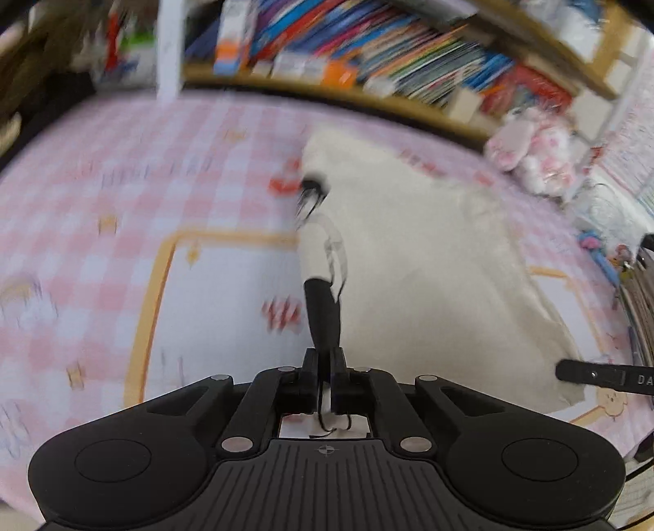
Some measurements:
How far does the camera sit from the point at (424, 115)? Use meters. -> The point at (424, 115) lies at roughly 0.490m from the camera.
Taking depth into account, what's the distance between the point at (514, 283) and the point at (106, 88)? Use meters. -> The vector from the point at (514, 283) to the point at (106, 88) has a length of 0.768m.
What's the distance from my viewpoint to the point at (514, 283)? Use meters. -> Seen from the camera, the point at (514, 283) lies at a depth of 0.266m.
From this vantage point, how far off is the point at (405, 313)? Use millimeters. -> Looking through the camera, the point at (405, 313) is about 219mm away.
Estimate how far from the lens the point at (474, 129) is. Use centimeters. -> The point at (474, 129) has a depth from the camera of 51.7cm.
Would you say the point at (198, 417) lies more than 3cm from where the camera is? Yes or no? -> Yes.
